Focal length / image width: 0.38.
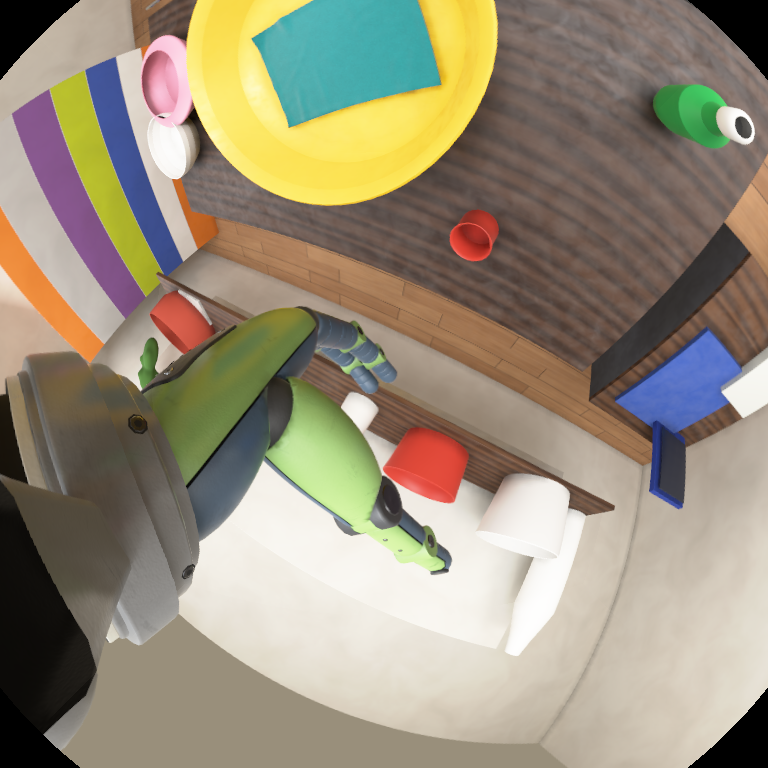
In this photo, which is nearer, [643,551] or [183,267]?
[643,551]

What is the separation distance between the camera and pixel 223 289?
234.5 cm

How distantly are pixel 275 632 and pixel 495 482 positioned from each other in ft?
5.045

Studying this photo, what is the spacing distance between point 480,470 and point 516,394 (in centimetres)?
130.6

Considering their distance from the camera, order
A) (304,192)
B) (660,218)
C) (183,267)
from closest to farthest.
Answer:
1. (660,218)
2. (304,192)
3. (183,267)

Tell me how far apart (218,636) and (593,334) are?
2359 mm

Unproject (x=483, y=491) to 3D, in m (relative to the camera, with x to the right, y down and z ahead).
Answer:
(0.435, 0.470, 1.184)

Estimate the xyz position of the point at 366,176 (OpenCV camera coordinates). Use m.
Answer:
(-0.035, -0.415, 0.488)

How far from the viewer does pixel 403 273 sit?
810 millimetres

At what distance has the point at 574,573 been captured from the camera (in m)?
1.490

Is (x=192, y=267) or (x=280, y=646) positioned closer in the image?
(x=280, y=646)

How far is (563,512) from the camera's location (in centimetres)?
75.9

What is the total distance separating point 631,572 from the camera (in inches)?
54.31

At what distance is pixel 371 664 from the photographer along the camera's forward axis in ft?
3.883

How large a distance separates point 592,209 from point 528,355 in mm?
1480

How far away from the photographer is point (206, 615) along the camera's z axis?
46.91 inches

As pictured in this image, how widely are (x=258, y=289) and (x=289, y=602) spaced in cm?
242.0

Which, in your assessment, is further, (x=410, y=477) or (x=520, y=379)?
(x=520, y=379)

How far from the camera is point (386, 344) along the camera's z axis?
2204 mm

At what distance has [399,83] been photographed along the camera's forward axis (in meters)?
0.354

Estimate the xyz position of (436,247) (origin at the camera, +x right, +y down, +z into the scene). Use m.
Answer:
(0.133, -0.345, 0.685)

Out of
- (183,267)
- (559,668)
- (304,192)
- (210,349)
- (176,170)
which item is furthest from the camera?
(183,267)

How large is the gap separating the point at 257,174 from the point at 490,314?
2.345ft
